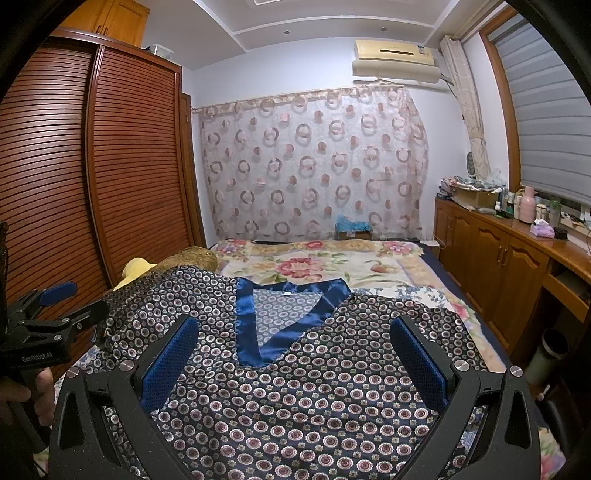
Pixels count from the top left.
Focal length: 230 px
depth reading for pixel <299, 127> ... 1893 millimeters
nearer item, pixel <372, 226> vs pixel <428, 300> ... pixel <428, 300>
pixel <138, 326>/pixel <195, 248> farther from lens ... pixel <195, 248>
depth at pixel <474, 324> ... 617 millimeters
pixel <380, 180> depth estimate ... 1928 millimeters
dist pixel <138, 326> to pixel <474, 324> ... 992 millimeters
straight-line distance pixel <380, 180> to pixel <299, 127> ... 901 millimeters
